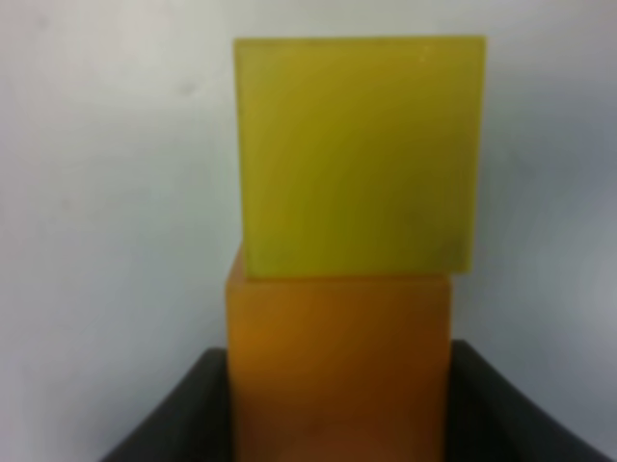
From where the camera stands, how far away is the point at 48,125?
0.151 meters

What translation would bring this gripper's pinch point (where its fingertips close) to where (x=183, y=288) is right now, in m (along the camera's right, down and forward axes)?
(-0.038, -0.014, 0.044)

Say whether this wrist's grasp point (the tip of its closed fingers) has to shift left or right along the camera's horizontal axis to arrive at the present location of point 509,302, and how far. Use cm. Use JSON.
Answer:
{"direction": "right", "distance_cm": 5.5}

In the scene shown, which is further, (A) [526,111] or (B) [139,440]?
(A) [526,111]

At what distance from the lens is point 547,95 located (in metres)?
0.159

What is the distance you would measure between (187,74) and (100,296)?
0.213 feet

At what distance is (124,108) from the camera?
15.2cm

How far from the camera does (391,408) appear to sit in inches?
4.45

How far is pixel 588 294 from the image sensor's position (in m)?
0.171

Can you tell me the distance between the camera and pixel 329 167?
0.100 metres

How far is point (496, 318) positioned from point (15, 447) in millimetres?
143

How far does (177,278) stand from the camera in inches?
6.44

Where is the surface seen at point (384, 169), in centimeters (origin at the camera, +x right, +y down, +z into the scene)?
(1.3, -1.1, 10.2)

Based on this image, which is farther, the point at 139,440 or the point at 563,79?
the point at 563,79

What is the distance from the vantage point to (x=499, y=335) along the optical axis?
17.2cm

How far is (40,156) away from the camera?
0.153 metres

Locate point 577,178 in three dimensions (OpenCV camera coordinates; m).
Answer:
(0.074, -0.015, 0.165)

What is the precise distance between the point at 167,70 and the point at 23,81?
0.035m

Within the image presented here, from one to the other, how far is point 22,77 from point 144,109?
1.18 inches

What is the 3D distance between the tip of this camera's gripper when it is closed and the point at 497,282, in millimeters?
73

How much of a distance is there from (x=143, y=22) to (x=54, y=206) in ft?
0.174

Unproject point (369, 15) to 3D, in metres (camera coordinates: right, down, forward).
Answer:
(0.015, -0.056, 0.153)

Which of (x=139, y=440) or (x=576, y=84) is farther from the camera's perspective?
(x=576, y=84)

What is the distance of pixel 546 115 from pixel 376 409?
0.096 meters
